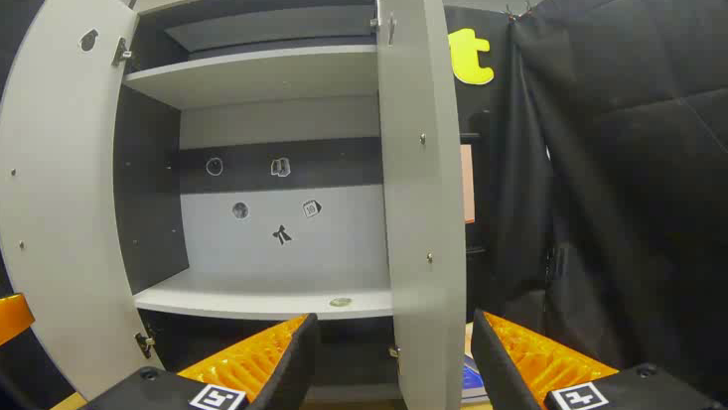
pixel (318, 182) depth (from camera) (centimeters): 71.6
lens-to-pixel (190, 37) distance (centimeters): 56.8
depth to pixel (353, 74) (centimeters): 57.0
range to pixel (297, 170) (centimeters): 70.9
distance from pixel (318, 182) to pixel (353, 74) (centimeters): 28.3
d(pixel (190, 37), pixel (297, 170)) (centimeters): 46.7
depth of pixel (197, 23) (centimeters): 51.3
